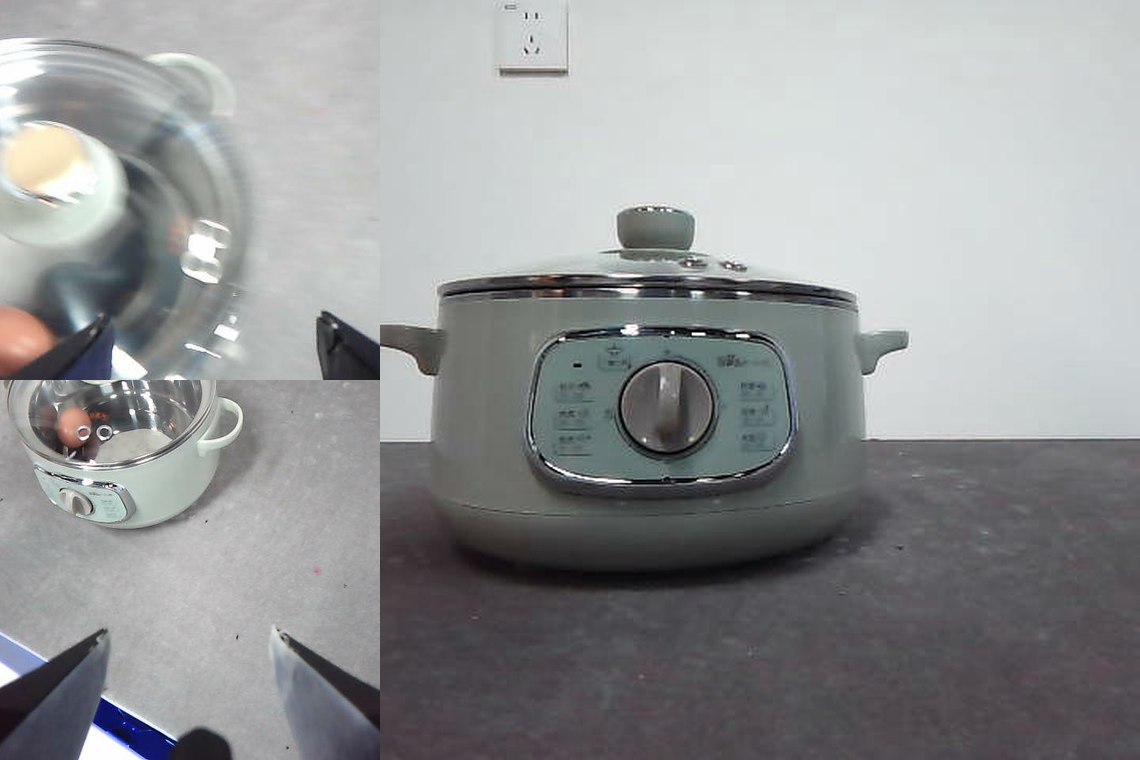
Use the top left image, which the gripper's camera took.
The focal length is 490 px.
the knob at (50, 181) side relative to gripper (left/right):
left
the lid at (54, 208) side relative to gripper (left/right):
left
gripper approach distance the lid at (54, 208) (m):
0.120
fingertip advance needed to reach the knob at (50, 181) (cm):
11.7
